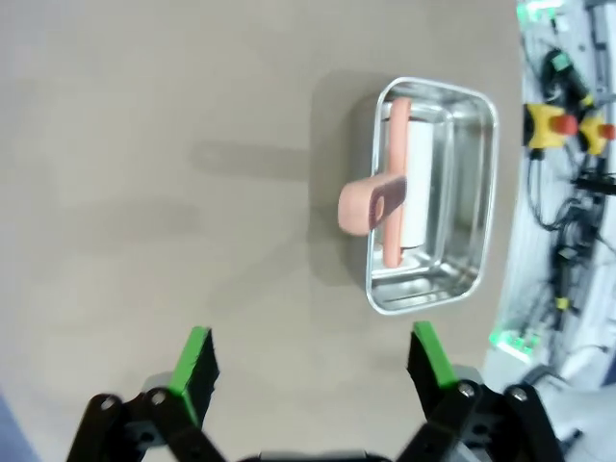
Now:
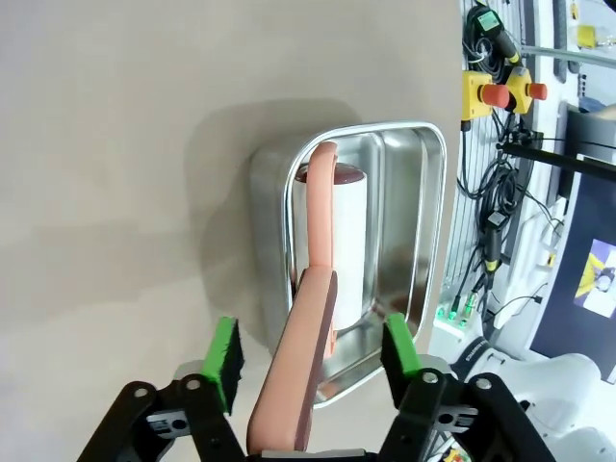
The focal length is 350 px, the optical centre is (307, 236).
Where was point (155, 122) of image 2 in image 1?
[296, 71]
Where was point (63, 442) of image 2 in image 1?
[149, 306]
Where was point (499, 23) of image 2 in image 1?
[569, 64]
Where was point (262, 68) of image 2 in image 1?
[367, 53]
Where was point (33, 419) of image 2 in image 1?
[134, 273]
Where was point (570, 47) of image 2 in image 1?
out of view
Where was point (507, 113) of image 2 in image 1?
[583, 154]
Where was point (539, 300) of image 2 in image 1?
[606, 350]
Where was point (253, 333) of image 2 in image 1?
[338, 251]
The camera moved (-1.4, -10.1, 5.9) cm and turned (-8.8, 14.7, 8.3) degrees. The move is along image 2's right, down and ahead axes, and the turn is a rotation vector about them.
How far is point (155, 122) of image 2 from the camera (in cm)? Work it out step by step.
Same point in image 1: (296, 71)
Lens distortion: too large to triangulate
Estimated depth ~ 15.7 cm
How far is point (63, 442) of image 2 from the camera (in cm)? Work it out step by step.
Same point in image 1: (149, 306)
Lens distortion: too large to triangulate
Estimated depth ~ 16.9 cm
